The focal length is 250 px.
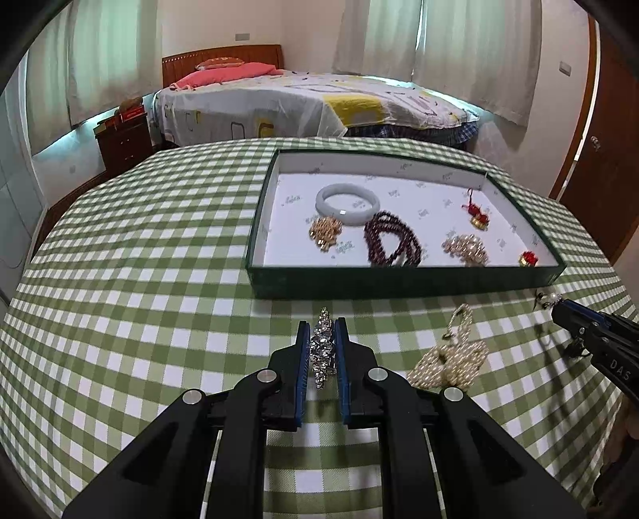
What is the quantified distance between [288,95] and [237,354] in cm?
63.3

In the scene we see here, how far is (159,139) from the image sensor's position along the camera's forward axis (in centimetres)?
159.0

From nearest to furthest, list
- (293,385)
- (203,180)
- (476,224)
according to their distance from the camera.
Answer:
(293,385) → (476,224) → (203,180)

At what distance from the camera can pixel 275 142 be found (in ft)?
1.324

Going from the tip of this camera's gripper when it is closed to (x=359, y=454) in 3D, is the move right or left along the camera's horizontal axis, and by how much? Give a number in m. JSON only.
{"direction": "right", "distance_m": 0.020}

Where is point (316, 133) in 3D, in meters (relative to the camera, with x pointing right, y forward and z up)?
(-0.017, 0.522, 0.318)

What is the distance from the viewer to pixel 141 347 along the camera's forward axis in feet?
0.441

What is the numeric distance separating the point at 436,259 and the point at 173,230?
26.4 centimetres

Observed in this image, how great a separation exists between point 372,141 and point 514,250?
37.0 centimetres

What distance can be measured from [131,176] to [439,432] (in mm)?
524

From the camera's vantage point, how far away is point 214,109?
2.543 feet

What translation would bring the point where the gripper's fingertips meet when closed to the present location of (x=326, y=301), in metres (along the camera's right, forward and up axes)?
(0.003, 0.045, 0.010)

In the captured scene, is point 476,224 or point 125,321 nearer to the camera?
point 125,321

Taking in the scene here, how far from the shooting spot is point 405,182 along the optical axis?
0.313 m

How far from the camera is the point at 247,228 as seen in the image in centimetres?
22.7

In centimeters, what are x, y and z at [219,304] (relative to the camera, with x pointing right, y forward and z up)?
(-7.7, 16.8, -2.7)

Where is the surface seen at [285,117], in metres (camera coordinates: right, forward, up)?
(-0.100, 0.563, 0.399)

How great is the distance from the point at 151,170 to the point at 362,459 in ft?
1.598

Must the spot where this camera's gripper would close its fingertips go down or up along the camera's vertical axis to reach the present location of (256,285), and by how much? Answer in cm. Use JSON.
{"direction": "up", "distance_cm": 2.3}

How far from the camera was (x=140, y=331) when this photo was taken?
14.2cm

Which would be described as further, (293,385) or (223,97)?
(223,97)

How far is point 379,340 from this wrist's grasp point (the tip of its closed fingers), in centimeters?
4.8

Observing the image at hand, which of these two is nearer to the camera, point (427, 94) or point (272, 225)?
point (272, 225)

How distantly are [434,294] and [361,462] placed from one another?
0.444 feet

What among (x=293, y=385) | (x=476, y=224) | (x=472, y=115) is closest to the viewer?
(x=293, y=385)

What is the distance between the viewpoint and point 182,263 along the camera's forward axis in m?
0.191

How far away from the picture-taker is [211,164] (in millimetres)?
332
